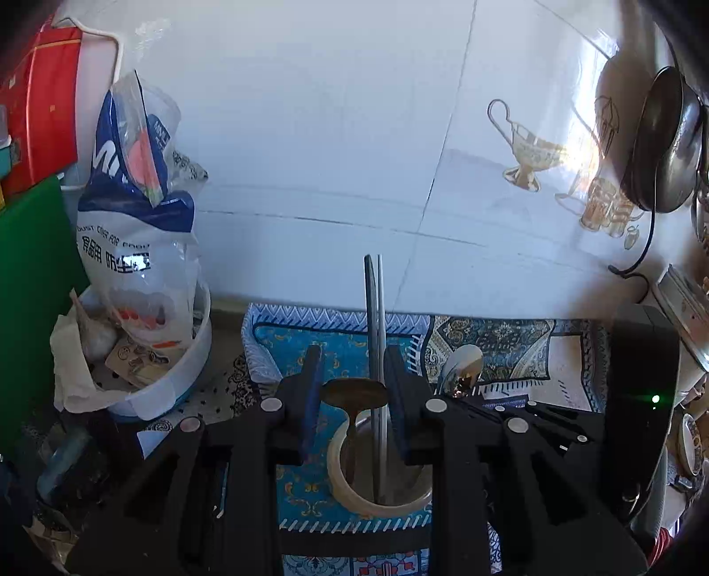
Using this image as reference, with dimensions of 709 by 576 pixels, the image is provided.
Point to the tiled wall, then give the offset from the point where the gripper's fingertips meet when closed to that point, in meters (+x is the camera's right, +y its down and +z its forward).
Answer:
(309,155), offset (-0.040, -0.151, 0.091)

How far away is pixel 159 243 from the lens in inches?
6.22

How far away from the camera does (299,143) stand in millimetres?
214

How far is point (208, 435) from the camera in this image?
64mm

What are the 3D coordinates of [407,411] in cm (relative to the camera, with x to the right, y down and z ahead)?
(1.7, 4.0, 7.8)

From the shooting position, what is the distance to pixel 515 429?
2.44 inches

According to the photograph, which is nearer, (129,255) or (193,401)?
(129,255)

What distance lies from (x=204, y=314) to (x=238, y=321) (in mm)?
98

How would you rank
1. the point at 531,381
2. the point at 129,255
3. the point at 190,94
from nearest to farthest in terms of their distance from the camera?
1. the point at 129,255
2. the point at 190,94
3. the point at 531,381

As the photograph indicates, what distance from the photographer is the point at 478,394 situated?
0.329 metres

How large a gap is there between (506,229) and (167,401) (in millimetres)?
390

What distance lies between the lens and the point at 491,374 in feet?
1.179

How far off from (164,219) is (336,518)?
293mm

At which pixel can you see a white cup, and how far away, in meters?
(379,500), 0.150 meters

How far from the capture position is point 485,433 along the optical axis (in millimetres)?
65

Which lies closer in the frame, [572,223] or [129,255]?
[129,255]

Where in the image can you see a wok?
(665, 142)

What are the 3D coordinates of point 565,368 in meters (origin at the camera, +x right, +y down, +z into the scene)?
(0.384, 0.151, 0.370)

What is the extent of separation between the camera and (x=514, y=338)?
1.199 feet

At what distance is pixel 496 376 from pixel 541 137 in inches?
12.98

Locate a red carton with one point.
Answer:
(40, 106)

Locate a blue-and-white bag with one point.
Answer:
(132, 231)

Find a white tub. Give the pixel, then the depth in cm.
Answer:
(177, 380), 19.2 cm
